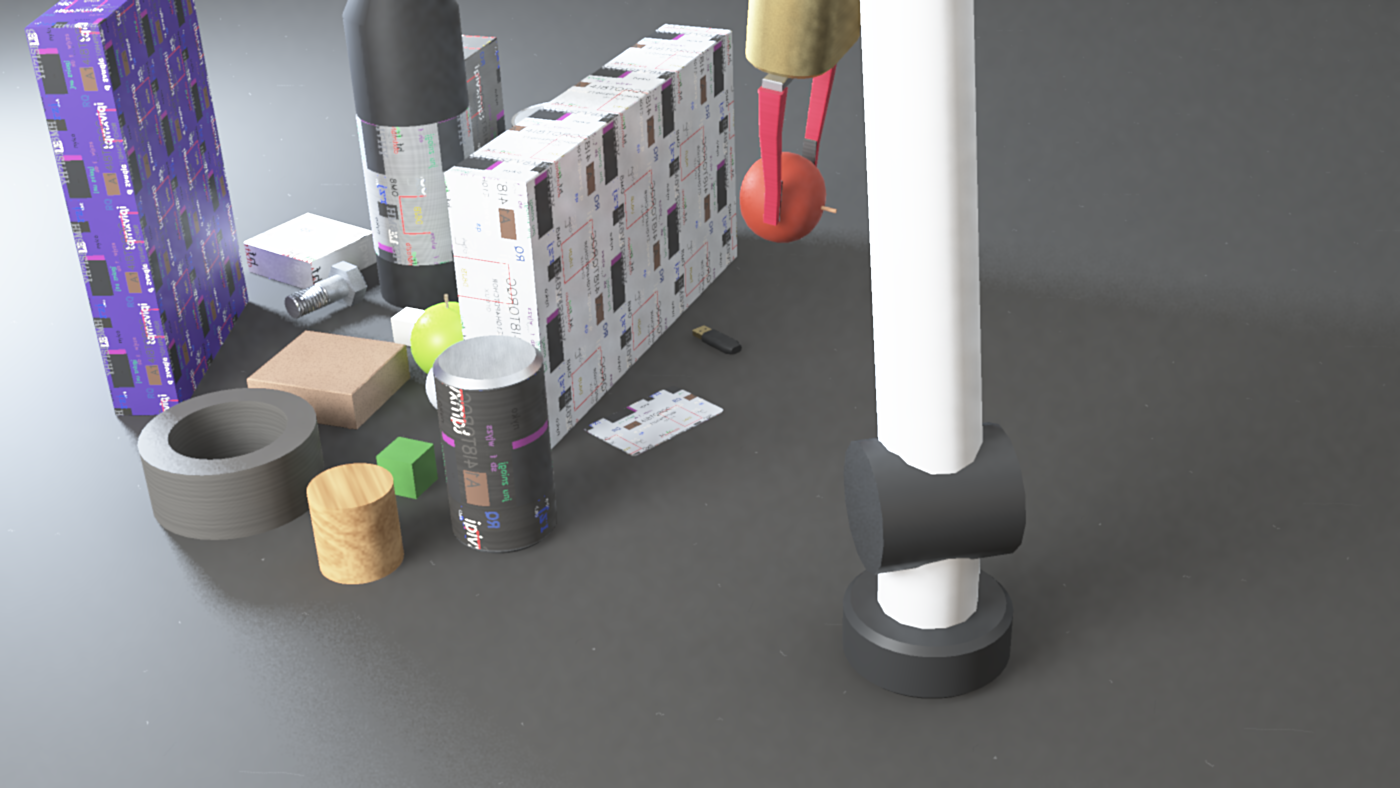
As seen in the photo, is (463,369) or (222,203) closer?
(463,369)

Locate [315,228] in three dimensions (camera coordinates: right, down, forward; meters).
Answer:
(-0.330, -0.142, 1.402)

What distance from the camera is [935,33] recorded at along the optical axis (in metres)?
0.77

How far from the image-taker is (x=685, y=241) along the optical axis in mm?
1280

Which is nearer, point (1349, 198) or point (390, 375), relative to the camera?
point (390, 375)

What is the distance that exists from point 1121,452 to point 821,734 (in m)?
0.35

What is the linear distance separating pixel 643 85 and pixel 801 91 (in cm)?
61.3

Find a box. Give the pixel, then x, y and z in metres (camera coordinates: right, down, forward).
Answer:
[308, 250], at (-0.326, -0.119, 1.361)

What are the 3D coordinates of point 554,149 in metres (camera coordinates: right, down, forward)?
(-0.095, -0.160, 1.072)

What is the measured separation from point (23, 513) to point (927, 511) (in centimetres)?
60.8

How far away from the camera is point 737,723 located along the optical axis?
0.86m

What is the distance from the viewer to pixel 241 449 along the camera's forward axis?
1.11 m

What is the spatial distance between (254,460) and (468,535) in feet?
0.48

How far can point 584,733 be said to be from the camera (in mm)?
861

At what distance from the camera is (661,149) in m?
1.21

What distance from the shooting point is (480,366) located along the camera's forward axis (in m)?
0.97

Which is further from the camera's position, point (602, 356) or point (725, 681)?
point (602, 356)

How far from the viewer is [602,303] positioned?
3.794 feet

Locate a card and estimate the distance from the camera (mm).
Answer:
(653,420), 1148 mm
